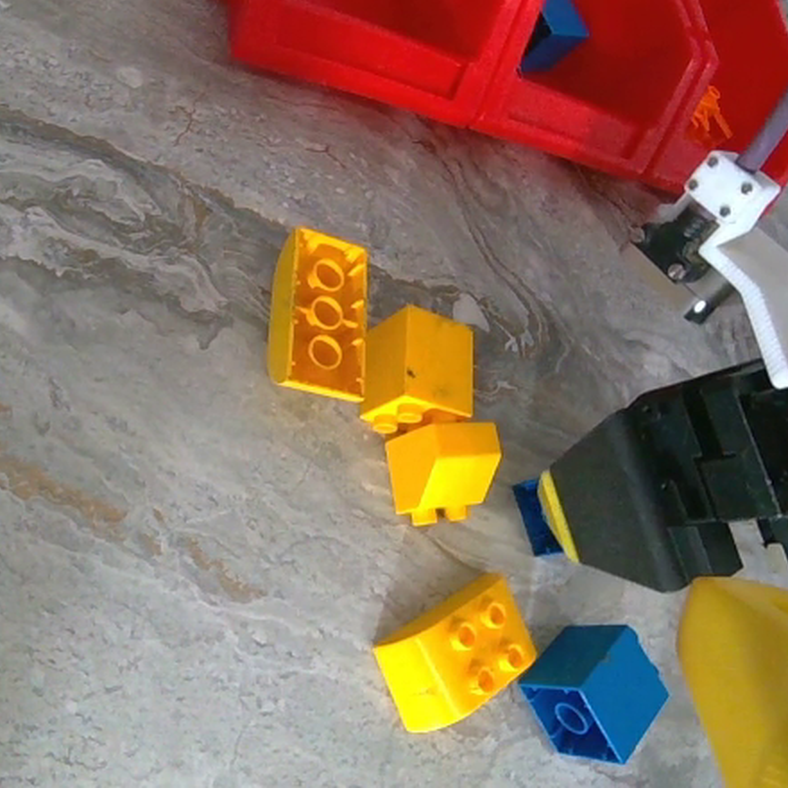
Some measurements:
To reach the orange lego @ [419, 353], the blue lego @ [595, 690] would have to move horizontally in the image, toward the left.
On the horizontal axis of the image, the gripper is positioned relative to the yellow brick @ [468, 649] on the left.
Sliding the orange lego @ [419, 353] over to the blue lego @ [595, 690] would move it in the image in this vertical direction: down.
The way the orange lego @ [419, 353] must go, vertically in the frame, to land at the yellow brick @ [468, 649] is down.
